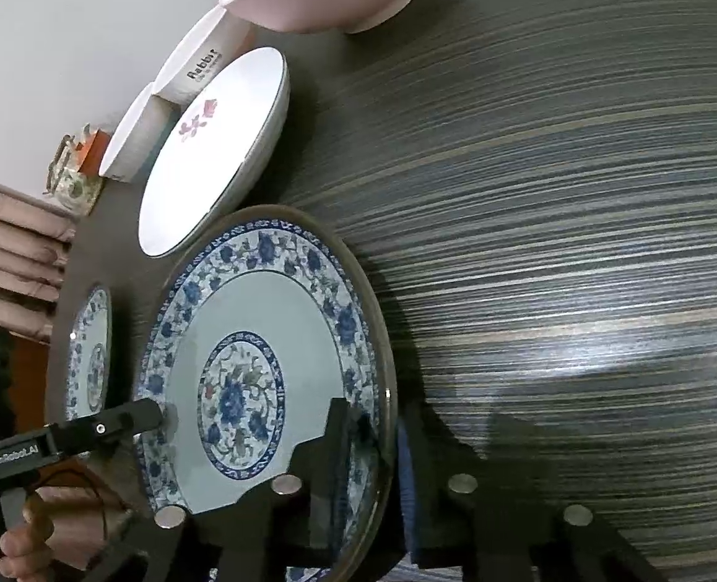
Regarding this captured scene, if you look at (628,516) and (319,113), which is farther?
(319,113)

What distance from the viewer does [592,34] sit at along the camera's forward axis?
0.115 meters

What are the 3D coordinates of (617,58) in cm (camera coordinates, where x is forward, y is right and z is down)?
(10.6, 10.3, -9.6)

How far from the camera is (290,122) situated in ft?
0.715

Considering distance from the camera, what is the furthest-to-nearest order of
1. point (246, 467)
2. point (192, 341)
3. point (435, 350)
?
point (192, 341) > point (246, 467) > point (435, 350)

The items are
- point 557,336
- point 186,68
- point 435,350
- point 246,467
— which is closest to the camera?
point 557,336

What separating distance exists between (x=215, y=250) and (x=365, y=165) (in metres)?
0.086

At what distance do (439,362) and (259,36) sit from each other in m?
0.363

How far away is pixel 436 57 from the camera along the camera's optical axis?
0.534ft

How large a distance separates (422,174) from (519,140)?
4.2 centimetres

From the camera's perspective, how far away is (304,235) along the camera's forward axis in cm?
14.7

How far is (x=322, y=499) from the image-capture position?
0.238 feet

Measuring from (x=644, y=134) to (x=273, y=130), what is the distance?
0.168m

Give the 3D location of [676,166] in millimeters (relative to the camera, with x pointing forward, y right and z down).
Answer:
(87, 103, -43)

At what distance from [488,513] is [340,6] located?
0.220 meters

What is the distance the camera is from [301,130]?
207 mm

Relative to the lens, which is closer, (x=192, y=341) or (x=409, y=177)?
(x=409, y=177)

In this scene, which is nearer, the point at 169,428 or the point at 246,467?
the point at 246,467

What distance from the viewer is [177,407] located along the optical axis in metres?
0.193

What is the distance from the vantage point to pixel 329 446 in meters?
0.090

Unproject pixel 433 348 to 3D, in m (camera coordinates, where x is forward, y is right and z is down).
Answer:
(0.125, 0.025, 0.019)

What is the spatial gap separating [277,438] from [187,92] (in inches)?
11.03

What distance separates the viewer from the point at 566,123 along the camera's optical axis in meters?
0.116
